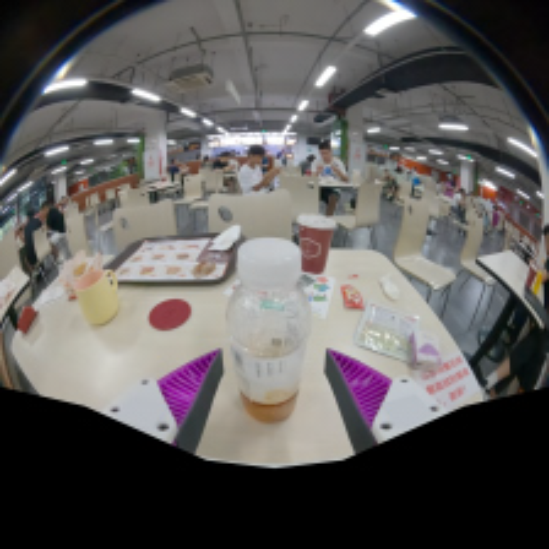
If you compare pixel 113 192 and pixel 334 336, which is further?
pixel 113 192

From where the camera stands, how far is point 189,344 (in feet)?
1.03

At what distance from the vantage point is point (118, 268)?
0.53 metres

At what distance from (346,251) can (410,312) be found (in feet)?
0.99

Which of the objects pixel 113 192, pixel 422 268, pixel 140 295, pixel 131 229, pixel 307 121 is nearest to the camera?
pixel 140 295

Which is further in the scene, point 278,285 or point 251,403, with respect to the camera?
point 251,403

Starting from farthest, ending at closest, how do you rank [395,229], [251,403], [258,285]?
[395,229] → [251,403] → [258,285]

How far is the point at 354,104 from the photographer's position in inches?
174.36

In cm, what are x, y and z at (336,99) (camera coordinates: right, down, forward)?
(178.6, -501.3, 436.7)

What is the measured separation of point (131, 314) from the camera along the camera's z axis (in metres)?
0.36

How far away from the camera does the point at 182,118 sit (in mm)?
5287

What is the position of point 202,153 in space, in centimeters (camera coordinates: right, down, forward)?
(-274.9, -456.3, 684.7)

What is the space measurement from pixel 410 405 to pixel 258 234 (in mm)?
867

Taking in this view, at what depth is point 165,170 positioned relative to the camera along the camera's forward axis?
220.27 inches

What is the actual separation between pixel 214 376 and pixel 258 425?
0.14 meters

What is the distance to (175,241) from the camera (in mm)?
677

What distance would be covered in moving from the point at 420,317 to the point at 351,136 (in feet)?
23.49

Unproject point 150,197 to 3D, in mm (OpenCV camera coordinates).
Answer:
(-1695, -1044, 2433)

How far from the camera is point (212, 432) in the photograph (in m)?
0.19

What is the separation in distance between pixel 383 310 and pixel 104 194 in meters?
7.84

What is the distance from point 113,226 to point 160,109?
232.24 inches

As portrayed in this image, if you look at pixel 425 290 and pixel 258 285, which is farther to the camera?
pixel 425 290

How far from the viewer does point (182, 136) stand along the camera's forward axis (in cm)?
622.3
